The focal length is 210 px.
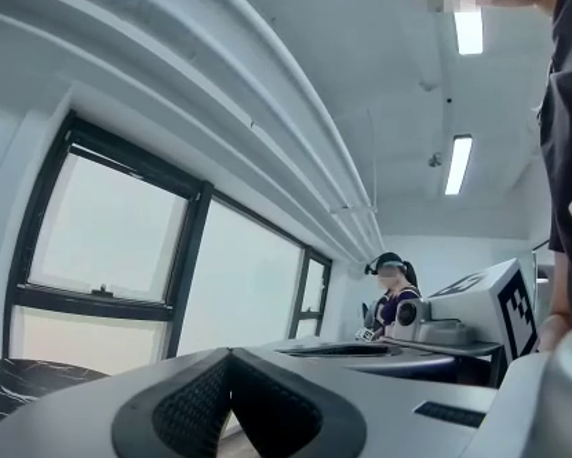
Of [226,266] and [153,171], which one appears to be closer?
[153,171]

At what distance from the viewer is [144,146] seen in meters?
0.910

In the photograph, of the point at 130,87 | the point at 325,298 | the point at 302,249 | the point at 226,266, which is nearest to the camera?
the point at 130,87

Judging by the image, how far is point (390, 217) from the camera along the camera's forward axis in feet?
13.114

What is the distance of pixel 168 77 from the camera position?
0.755 meters

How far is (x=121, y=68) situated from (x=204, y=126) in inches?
19.13

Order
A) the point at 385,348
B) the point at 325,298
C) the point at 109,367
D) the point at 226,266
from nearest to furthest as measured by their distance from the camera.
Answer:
1. the point at 385,348
2. the point at 109,367
3. the point at 226,266
4. the point at 325,298

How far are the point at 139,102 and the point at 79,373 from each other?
1097 mm

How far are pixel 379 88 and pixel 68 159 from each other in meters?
2.613

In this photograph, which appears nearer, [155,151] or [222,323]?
[155,151]

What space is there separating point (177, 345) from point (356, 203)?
173.9 centimetres

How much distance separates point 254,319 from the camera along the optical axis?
178.7 centimetres

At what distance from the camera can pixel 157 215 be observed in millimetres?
1053

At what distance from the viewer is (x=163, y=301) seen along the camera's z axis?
1.035 m

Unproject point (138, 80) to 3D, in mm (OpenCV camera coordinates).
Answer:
(-588, -677, 662)

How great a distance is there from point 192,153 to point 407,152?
293.0 centimetres

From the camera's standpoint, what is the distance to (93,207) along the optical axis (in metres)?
0.735

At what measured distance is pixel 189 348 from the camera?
1.159 metres

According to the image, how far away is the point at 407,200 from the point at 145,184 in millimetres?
4278

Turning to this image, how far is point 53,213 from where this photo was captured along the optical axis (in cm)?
56.6

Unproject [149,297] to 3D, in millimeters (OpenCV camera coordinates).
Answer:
(-776, 397, 989)

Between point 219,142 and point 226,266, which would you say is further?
point 226,266

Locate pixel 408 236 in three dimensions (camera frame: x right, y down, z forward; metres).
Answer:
(2.244, 0.106, 3.762)
